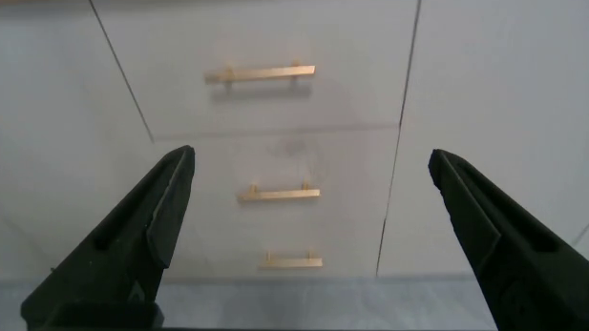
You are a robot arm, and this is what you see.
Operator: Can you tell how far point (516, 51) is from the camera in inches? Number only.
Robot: 16.7
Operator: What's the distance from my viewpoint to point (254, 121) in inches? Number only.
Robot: 19.7
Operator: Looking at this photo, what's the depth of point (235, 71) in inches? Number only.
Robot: 17.4
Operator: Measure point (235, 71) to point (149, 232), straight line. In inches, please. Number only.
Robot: 15.2
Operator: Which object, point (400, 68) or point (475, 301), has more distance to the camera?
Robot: point (475, 301)
